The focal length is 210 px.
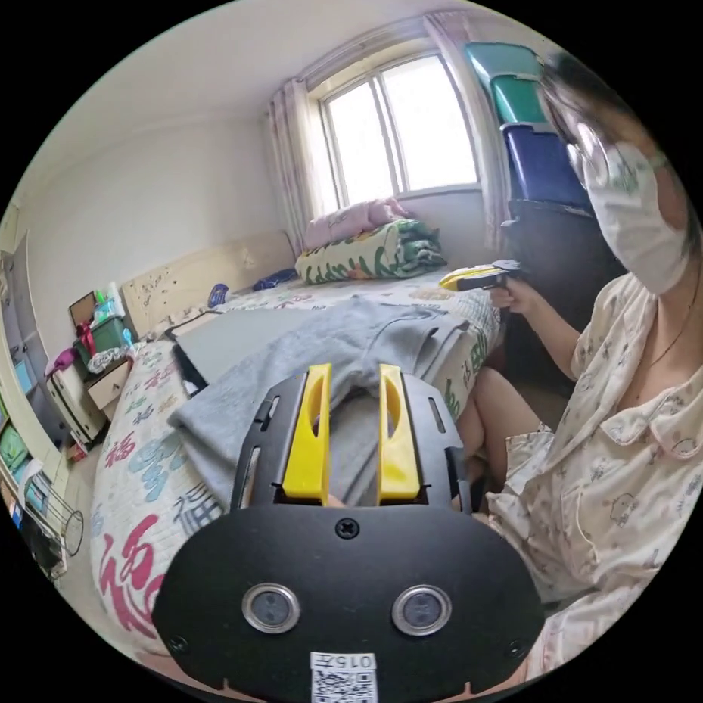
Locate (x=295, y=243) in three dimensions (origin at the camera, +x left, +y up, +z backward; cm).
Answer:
(84.4, 163.3, -292.2)

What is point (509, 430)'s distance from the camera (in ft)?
1.96

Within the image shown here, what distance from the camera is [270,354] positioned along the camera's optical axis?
563 mm

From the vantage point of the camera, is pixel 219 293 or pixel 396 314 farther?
pixel 219 293

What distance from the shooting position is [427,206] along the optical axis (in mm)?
1686

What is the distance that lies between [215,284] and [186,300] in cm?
45.3

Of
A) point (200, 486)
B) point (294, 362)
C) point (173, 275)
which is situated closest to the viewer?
point (200, 486)

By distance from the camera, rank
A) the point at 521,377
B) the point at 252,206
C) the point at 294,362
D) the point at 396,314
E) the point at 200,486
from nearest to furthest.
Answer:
the point at 200,486 < the point at 294,362 < the point at 396,314 < the point at 521,377 < the point at 252,206

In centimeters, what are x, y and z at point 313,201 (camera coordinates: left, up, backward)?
(48.0, 189.1, -228.8)

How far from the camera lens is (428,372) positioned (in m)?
0.43

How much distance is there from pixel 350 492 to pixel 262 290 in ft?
8.97

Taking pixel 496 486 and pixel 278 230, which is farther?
pixel 278 230

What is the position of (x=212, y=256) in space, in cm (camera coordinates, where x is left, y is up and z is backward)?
(191.5, 133.1, -240.9)

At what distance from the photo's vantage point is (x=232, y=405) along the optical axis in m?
0.41

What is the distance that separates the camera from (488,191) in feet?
3.72

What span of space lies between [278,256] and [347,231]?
190.8cm

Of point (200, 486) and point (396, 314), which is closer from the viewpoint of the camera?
point (200, 486)

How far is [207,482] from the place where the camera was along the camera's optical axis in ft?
0.89

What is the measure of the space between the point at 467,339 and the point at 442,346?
20.3 centimetres

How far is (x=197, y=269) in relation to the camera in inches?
90.62

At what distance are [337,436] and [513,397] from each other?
2.404ft

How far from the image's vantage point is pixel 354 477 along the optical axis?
24.4 cm

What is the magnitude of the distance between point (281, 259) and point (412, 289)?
9.072 ft
